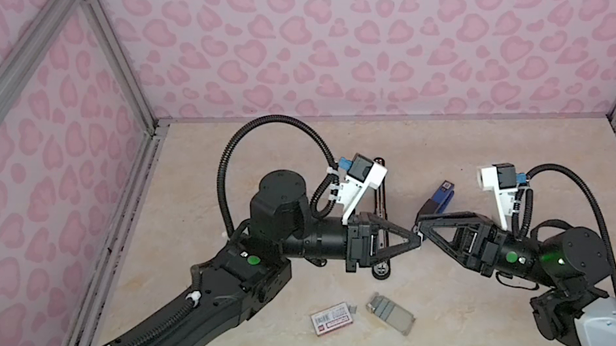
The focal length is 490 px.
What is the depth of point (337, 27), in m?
1.07
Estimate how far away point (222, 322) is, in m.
0.54
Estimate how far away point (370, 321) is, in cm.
90.1
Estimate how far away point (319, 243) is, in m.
0.63
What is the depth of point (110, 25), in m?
1.03
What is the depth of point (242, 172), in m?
1.13
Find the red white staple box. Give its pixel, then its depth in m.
(338, 316), 0.893 m
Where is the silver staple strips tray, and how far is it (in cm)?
(386, 311), 91.2 cm
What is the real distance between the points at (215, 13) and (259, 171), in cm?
35.7
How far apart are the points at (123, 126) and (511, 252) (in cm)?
93.4
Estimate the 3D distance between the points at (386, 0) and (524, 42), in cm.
33.4
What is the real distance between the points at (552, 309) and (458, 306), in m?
0.30
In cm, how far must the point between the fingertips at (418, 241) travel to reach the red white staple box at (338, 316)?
31.2
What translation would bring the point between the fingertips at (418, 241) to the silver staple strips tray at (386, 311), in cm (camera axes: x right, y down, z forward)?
-2.8, 17.1, 24.9
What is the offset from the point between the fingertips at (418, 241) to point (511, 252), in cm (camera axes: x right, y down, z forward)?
12.1, 1.2, -1.5
